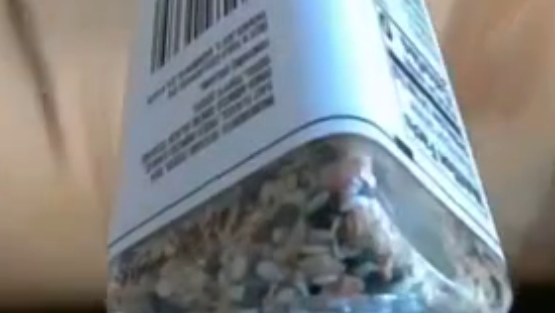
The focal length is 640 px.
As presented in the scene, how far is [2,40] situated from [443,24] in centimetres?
10.2

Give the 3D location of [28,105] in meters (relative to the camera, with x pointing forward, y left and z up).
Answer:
(0.157, 0.061, 0.012)

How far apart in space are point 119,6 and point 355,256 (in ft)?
0.32

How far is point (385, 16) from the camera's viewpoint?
95mm

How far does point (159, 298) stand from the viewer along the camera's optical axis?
0.08 metres

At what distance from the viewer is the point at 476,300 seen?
2.99 inches

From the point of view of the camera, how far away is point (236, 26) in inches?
3.65

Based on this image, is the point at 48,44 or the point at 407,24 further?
the point at 48,44

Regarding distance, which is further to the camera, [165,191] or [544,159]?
[544,159]

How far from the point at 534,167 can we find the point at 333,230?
0.14 meters

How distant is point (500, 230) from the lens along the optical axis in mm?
208

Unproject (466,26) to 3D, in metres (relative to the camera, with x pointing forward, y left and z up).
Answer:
(0.160, -0.045, 0.030)

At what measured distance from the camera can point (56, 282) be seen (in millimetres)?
198

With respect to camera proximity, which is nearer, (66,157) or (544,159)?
(66,157)

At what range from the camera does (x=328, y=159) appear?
0.239 ft

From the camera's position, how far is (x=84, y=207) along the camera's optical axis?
18.0 centimetres

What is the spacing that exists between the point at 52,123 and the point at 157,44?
0.07 metres

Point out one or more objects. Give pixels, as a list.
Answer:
- clear spice jar (292, 169)
